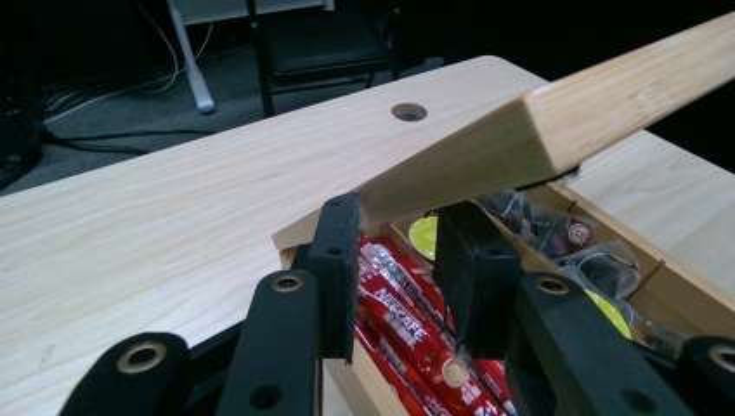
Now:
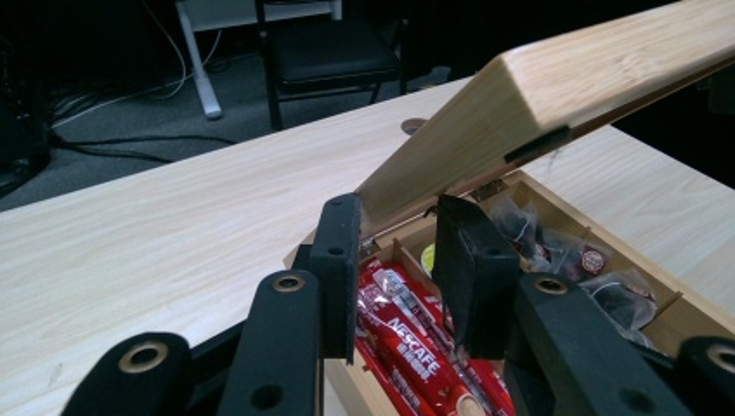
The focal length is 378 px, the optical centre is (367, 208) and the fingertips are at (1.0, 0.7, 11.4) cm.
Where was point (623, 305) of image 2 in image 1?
[607, 275]
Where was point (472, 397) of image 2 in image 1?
[457, 362]
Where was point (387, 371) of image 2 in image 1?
[374, 341]
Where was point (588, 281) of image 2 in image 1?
[575, 253]
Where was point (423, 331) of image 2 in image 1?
[411, 302]
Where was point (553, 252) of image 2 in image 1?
[540, 226]
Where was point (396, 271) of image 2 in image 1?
[384, 245]
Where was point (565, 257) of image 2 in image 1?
[552, 230]
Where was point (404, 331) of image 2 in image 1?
[391, 301]
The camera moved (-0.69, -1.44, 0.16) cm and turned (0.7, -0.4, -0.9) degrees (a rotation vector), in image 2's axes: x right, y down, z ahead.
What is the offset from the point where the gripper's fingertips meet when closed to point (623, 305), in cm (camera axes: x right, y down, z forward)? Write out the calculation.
Match in image 1: (607, 275)
Lens distortion: small
With the camera's turn undone = (607, 275) rotated by (-0.7, 0.4, 0.9) degrees = (610, 284)
Shift in y = 284 - 305 = -21 px
Pixels from centre = 284 - 208 = 76 px
Depth = (focal length * move down - pixels from centre * move ahead) / shift = (378 * (-1.44) - 76 * 0.16) / (-21) = (-544.32 - 12.16) / (-21) = -556.48 / (-21) = 26.5 cm
Right of the camera ~ 18.1 cm
Down from the camera ~ 6.9 cm
From the fingertips = (right, down, depth) - fingertips = (18.1, 6.9, 26.5) - (1.0, 0.7, 11.4) = (17.1, 6.2, 15.1) cm
Between the fingers? no
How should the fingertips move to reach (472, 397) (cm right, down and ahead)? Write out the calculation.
Match in image 1: (457, 362)
Lens distortion: small
With the camera's turn undone = (457, 362) rotated by (-0.7, 0.4, 0.9) degrees = (458, 369)
Shift in y = 369 - 397 = -28 px
Pixels from centre = 369 - 208 = 161 px
Depth = (focal length * move down - pixels from centre * move ahead) / shift = (378 * (-1.44) - 161 * 0.16) / (-28) = (-544.32 - 25.76) / (-28) = -570.08 / (-28) = 20.4 cm
Right of the camera = (x - centre x) * depth / focal length = (472 - 367) * 20.4 / 378 = 5.7 cm
Down from the camera = (y - centre y) * depth / focal length = (397 - 208) * 20.4 / 378 = 10.2 cm
From the fingertips = (right, down, depth) - fingertips = (5.7, 10.2, 20.4) - (1.0, 0.7, 11.4) = (4.7, 9.5, 9.0) cm
Between the fingers? no
